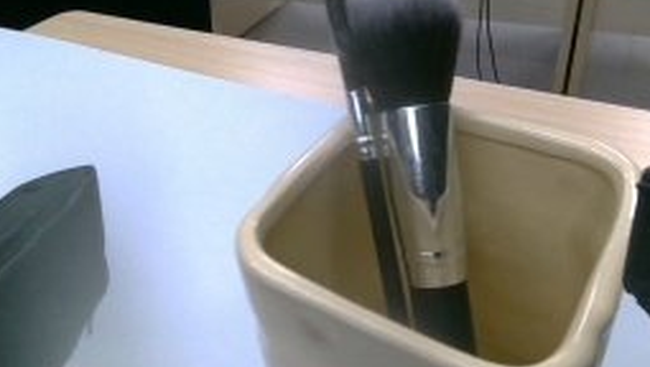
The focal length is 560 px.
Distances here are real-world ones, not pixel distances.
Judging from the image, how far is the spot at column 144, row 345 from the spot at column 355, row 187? 5 inches
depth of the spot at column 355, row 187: 7 inches
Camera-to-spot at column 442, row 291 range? 6 inches
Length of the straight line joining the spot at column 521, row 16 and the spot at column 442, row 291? 54 inches
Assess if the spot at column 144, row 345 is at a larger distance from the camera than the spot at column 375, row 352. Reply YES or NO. YES
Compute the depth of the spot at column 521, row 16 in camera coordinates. 54 inches
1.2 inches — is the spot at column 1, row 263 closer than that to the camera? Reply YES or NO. NO
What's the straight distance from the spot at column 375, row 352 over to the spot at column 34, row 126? 14 inches
